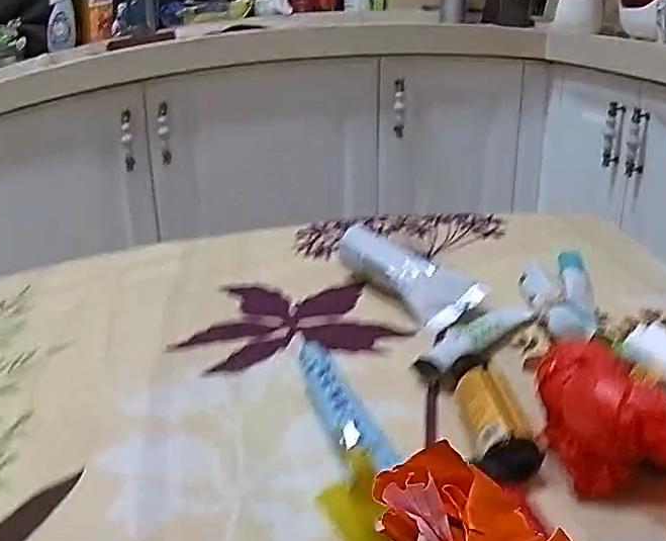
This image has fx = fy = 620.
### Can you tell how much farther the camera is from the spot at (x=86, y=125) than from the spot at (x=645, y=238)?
About 0.172 m further away.

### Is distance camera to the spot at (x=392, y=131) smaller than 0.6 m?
no

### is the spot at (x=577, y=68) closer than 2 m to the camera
yes

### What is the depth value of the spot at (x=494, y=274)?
Around 0.400 m.

